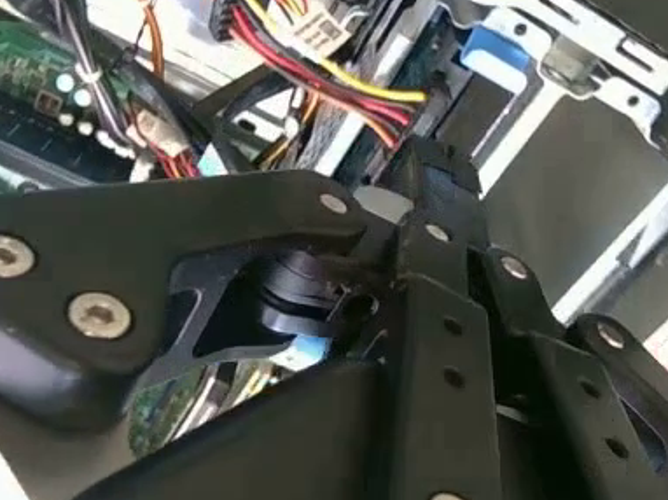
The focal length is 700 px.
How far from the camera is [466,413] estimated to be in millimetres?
76

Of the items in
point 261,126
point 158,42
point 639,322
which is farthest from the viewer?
point 261,126

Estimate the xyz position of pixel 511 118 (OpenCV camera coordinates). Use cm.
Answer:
(4.7, -3.5, 18.1)

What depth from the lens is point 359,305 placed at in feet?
0.366

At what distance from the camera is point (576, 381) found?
92mm

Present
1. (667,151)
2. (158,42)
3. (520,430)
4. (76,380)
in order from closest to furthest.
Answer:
1. (76,380)
2. (520,430)
3. (667,151)
4. (158,42)

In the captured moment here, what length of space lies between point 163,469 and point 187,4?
0.294m

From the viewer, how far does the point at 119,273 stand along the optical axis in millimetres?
80

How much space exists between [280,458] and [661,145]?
14.1 cm

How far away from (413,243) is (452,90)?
2.92 inches

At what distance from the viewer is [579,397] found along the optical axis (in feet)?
0.291

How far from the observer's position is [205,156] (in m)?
0.266

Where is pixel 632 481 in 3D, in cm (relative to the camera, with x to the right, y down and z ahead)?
(3.4, 2.6, 7.7)

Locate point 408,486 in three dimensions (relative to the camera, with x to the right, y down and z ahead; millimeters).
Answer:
(7, 22, 64)

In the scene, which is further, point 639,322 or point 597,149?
point 597,149

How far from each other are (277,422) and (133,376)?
1.5cm

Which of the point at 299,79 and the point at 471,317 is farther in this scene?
the point at 299,79

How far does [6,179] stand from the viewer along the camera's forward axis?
36.1cm

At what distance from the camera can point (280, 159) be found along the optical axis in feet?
0.948

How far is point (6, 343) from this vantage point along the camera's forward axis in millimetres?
67

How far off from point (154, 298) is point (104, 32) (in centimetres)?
28.5

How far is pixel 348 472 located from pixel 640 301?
0.143 meters

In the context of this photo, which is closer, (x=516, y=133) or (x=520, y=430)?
(x=520, y=430)
